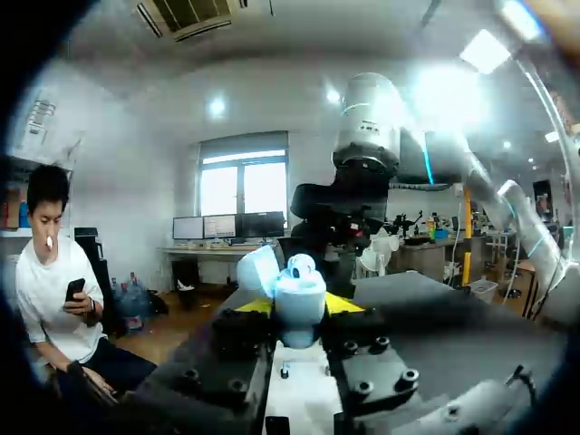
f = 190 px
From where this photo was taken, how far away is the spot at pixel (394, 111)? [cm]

Roughly 22.4 cm.

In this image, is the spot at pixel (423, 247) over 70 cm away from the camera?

Yes.

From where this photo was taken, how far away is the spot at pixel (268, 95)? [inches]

Roughly 83.5 in.

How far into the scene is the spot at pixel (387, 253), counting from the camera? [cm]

Roughly 112.5 cm.

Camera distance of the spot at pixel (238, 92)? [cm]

Roughly 199.0 cm.

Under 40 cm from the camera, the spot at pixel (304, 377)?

Yes.

